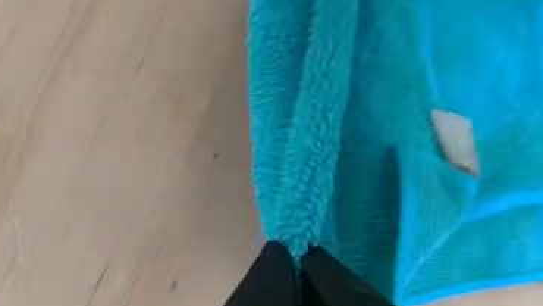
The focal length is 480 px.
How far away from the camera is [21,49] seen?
0.504 ft

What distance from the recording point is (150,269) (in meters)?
0.159

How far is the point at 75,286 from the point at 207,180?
2.25 inches

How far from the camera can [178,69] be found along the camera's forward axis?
6.69 inches

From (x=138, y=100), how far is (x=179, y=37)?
0.090ft

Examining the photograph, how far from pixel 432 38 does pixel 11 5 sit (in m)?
0.152

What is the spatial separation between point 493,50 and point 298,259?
0.484ft

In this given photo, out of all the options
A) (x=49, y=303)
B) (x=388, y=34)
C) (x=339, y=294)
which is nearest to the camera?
(x=339, y=294)

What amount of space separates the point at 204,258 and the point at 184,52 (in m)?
0.073

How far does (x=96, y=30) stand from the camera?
16.2cm

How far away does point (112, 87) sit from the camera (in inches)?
6.37

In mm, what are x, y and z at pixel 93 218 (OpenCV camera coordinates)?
(-60, 22, 155)

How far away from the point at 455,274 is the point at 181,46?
0.136 meters

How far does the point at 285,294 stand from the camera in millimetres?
79

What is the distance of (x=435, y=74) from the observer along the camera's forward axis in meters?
0.190

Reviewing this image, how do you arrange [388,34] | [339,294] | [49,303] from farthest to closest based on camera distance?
[388,34] > [49,303] > [339,294]

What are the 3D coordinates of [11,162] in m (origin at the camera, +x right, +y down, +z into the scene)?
(-0.085, 0.003, 0.149)

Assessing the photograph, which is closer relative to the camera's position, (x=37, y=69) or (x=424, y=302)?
(x=37, y=69)

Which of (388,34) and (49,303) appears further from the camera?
(388,34)

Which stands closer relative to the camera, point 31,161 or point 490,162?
point 31,161

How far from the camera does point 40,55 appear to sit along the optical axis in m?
0.155

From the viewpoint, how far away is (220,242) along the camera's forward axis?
168 millimetres

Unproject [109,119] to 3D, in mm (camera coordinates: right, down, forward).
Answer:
(-56, -11, 160)
